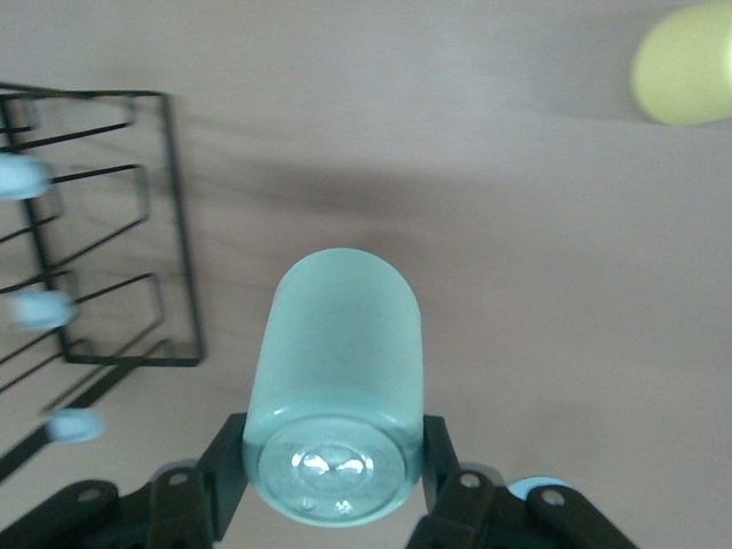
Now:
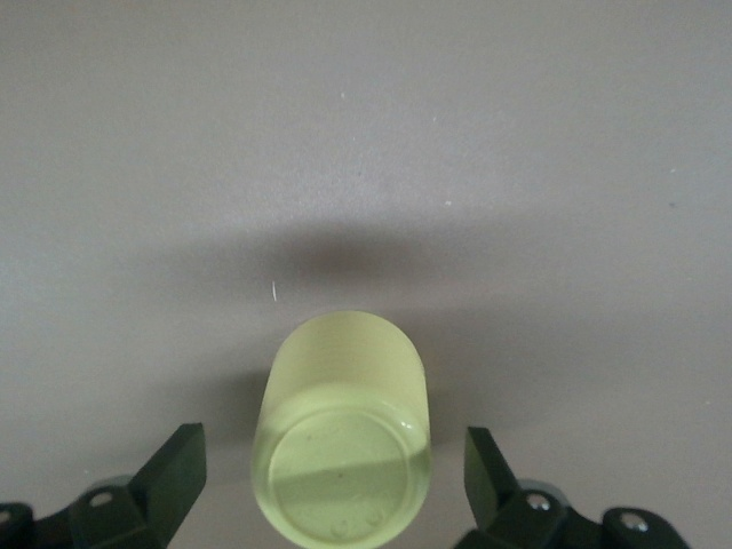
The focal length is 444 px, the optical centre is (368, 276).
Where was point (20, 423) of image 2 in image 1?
[458, 21]
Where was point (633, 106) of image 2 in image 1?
out of view
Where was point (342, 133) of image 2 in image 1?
out of view
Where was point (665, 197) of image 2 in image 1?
out of view
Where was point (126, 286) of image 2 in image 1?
out of view
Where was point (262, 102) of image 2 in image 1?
out of view
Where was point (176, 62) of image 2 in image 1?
out of view
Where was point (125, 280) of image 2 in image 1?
out of view
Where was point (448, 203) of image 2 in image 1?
out of view
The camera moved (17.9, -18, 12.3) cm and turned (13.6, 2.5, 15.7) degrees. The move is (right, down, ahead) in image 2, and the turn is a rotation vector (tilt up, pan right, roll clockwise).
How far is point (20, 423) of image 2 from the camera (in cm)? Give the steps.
In image 1: (458, 21)
Lens distortion: small
Without the rotation = (458, 21) rotated by (-13.6, -2.5, -15.7) degrees = (379, 136)
Parallax in x = 379 − 20 = 359 px
Pixels from centre = 379 − 368 = 11 px
Depth = (focal length × move right − pixels from centre × move ahead) / parallax = (444 × 17.9 − 11 × 12.3) / 359 = (7947.6 − 135.3) / 359 = 7812.3 / 359 = 21.8 cm
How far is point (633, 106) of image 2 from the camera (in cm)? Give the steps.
In image 1: out of view, so can't triangulate
Depth ≈ 21.1 cm
